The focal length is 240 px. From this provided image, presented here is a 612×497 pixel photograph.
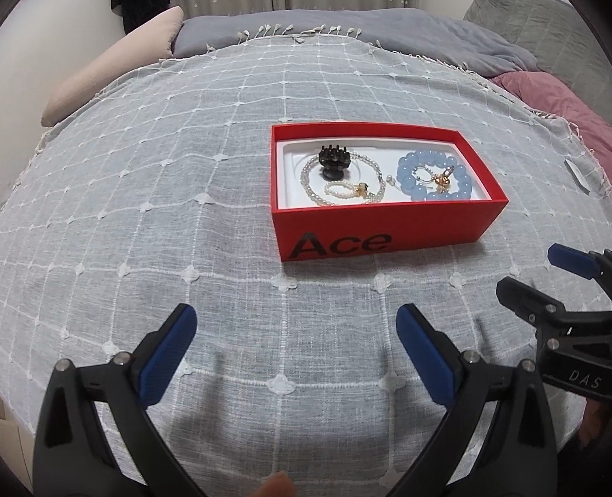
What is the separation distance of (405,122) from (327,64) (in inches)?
10.47

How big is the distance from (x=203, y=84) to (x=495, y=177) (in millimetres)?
523

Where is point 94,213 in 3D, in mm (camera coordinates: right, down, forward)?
(-247, -39, 202)

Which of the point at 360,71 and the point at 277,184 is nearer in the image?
the point at 277,184

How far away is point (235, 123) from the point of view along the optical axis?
0.272 metres

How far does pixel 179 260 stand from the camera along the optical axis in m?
0.172

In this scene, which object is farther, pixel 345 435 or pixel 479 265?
pixel 479 265

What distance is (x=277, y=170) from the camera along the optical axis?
0.545ft

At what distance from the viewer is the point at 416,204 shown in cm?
13.2

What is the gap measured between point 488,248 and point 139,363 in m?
0.256

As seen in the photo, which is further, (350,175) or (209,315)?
(350,175)

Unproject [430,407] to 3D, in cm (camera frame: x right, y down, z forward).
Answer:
(8.2, 10.4, 11.8)

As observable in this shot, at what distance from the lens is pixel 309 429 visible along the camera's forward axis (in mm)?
116

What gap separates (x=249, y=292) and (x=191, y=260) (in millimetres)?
54

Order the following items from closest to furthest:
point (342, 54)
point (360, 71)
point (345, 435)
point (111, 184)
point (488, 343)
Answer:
point (345, 435) → point (488, 343) → point (111, 184) → point (360, 71) → point (342, 54)

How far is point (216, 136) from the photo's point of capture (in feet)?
0.844

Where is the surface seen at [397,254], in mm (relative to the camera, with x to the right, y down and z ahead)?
(70, 5, 178)

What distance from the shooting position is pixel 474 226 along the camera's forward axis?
160 millimetres

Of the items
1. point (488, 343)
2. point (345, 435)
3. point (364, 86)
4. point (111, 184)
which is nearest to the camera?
point (345, 435)

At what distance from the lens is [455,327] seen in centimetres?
14.6

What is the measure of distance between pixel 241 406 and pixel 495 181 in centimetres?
24.5

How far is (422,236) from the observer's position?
0.165m
